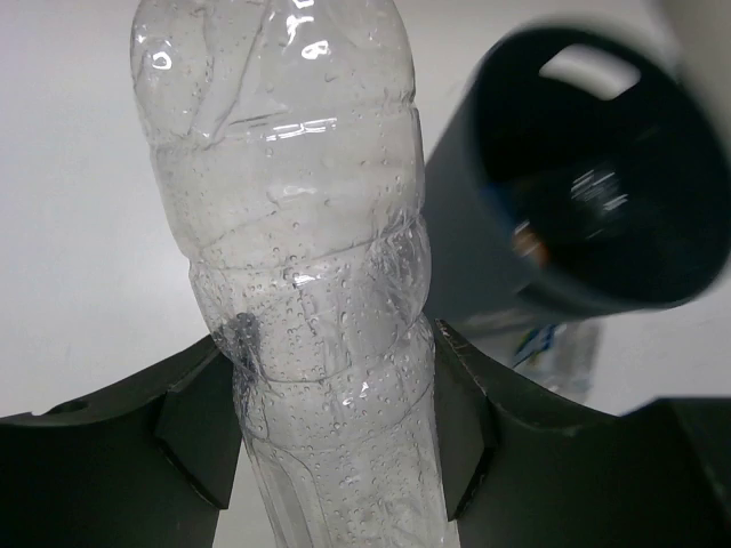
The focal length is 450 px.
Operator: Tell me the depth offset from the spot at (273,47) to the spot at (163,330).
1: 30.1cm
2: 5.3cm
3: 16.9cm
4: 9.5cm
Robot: 1
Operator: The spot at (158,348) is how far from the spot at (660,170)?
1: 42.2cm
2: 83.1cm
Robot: 1
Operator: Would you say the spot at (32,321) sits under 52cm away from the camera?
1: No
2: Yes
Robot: 2
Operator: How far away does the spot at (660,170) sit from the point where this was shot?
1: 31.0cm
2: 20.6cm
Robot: 1
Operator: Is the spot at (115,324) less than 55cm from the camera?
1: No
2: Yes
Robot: 2
